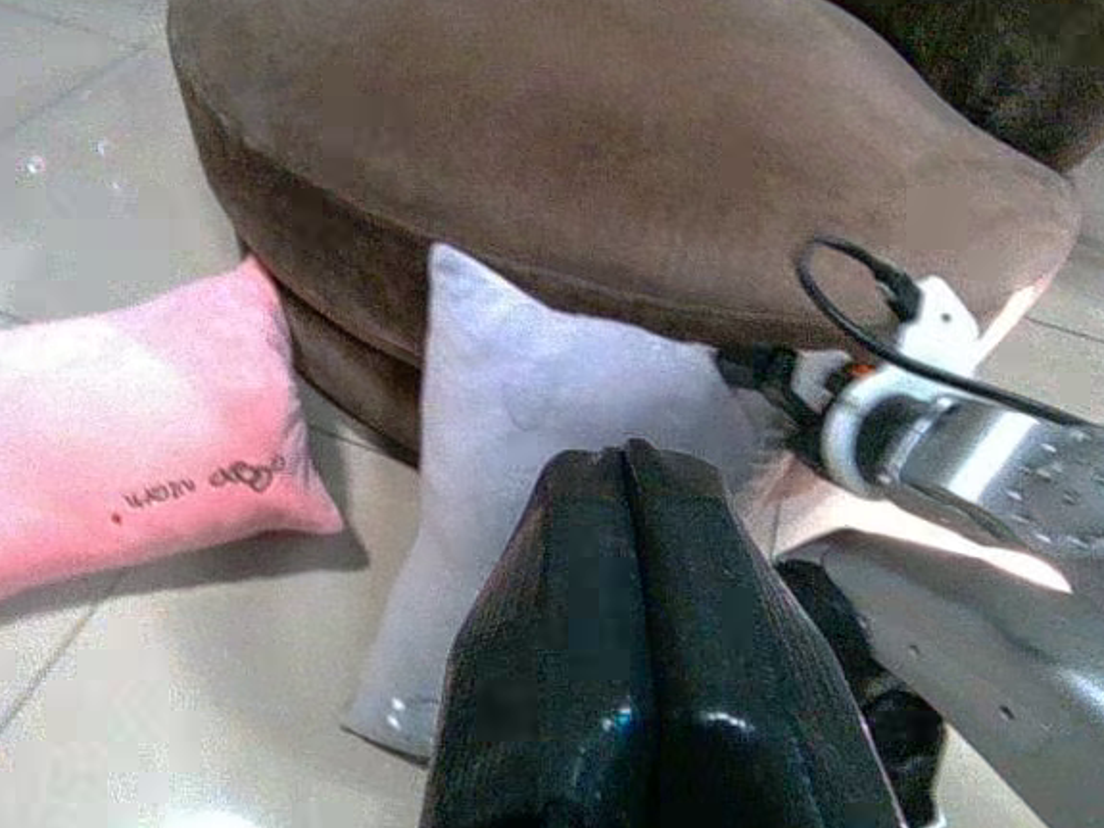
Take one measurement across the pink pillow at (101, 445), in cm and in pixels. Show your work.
Actual size ≈ 21.1 cm
Edge pixels: (72, 319), (130, 564)
Apparent size = √((130 - 72)² + (564 - 319)²) = 252 px
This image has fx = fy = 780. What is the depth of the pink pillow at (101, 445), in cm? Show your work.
Depth = focal length · actual size / apparent size = 780 · 21.1 / 252 = 65.3 cm
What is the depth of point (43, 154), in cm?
97.9
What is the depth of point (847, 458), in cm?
37.1
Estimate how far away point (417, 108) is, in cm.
50.3
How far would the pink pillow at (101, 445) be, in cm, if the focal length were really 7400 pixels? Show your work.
Depth = focal length · actual size / apparent size = 7400 · 21.1 / 252 = 619.6 cm
